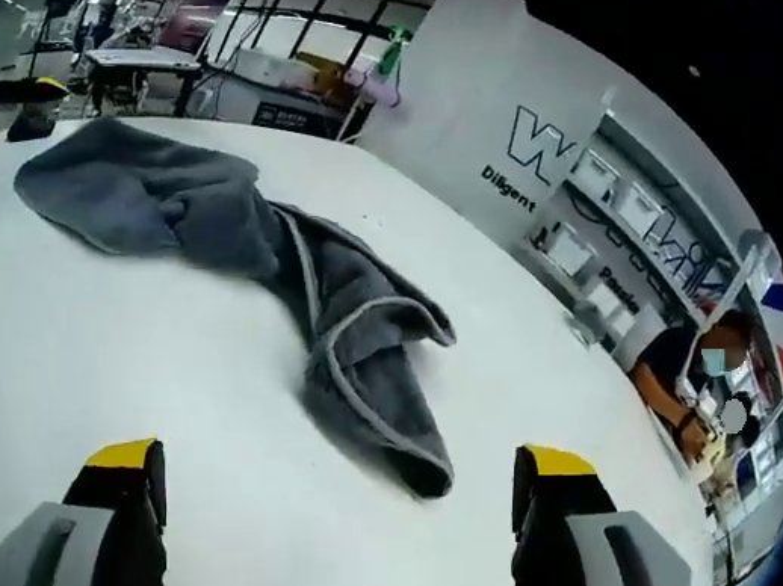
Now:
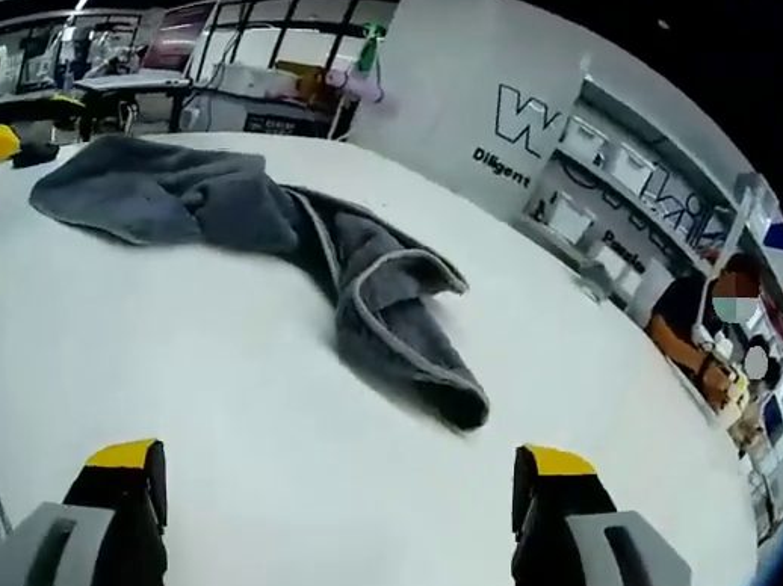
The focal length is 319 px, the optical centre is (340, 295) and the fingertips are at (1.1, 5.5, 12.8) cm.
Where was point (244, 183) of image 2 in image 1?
[228, 198]
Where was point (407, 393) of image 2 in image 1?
[371, 455]
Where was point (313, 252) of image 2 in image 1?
[294, 281]
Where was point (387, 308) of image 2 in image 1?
[363, 361]
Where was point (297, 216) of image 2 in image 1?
[281, 241]
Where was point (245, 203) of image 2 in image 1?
[227, 220]
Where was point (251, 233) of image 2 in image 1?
[230, 253]
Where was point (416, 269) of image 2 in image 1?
[401, 317]
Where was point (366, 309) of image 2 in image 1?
[338, 368]
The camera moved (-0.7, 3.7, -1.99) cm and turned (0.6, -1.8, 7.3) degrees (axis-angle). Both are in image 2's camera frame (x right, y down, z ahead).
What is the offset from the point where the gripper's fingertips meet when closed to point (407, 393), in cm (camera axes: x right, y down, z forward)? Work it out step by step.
In image 1: (371, 455)
Lens distortion: too large to triangulate
Estimated depth ≈ 21.3 cm
Right of the camera ≈ 4.7 cm
Down from the camera ≈ 6.9 cm
Offset = (right, down, depth) − fingertips = (4.7, 6.9, 21.3) − (1.1, 5.5, 12.8) = (3.6, 1.4, 8.5) cm
Between the fingers? no
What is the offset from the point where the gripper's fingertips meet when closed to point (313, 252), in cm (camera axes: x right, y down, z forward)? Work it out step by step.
In image 1: (294, 281)
Lens distortion: small
Without the rotation = (294, 281) rotated by (-0.6, 1.8, -7.3) degrees = (303, 290)
Disparity in y = 290 − 252 = 38 px
Pixels from centre = 290 − 295 = -5 px
Depth = (focal length × move down − pixels from centre × move ahead) / disparity = (319 × 3.7 − (-5) × (-1.99)) / 38 = (1180.3 − 9.95) / 38 = 1170.35 / 38 = 30.8 cm
Right of the camera = (x − centre x) × depth / focal length = (313 − 340) × 30.8 / 319 = -2.6 cm
Down from the camera = (y − centre y) × depth / focal length = (252 − 295) × 30.8 / 319 = -4.2 cm
Offset = (right, down, depth) − fingertips = (-2.6, -4.2, 30.8) − (1.1, 5.5, 12.8) = (-3.7, -9.7, 18.0) cm
Between the fingers? no
